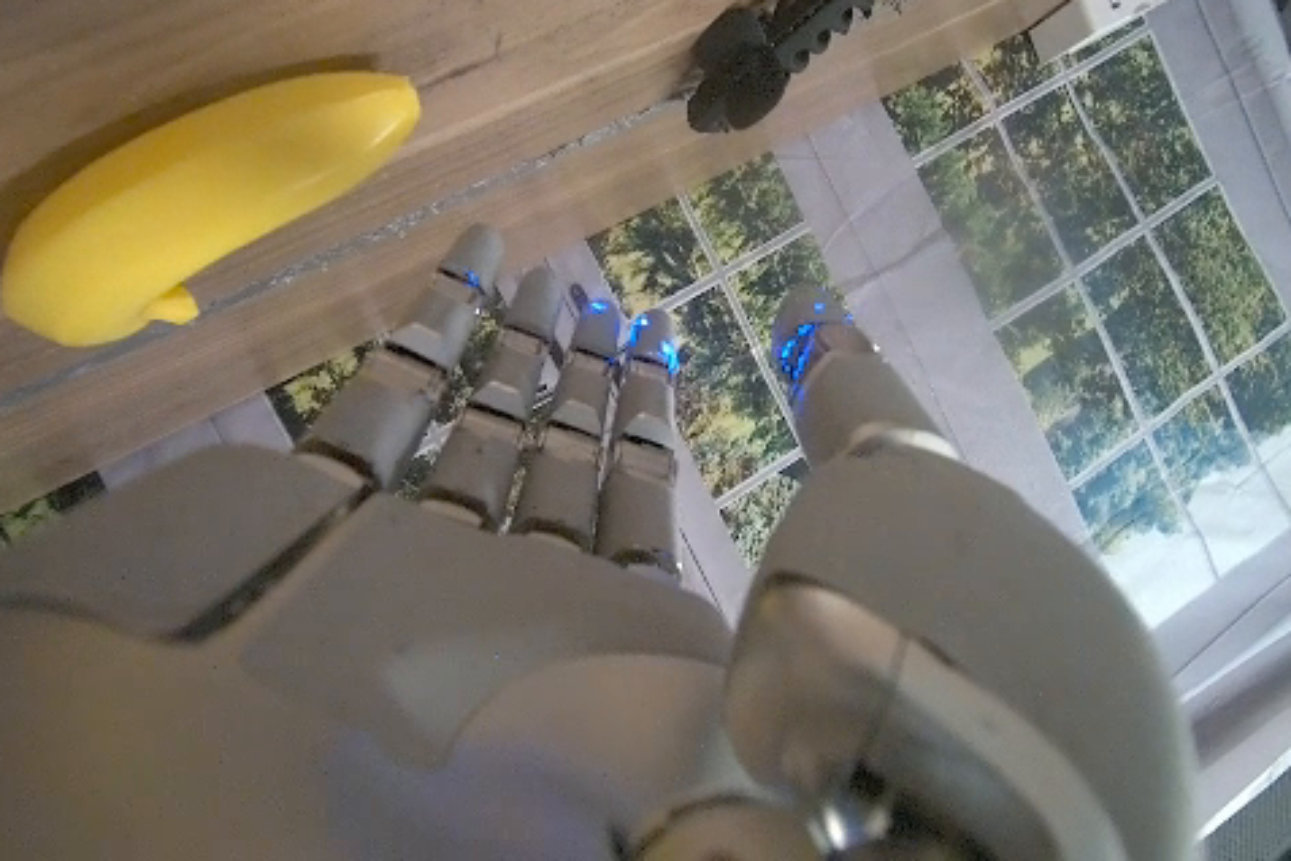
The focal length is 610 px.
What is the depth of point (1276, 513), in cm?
74.8
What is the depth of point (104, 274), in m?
0.18
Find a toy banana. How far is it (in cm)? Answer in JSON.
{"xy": [201, 190], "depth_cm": 16.8}
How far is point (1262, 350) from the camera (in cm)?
75.8
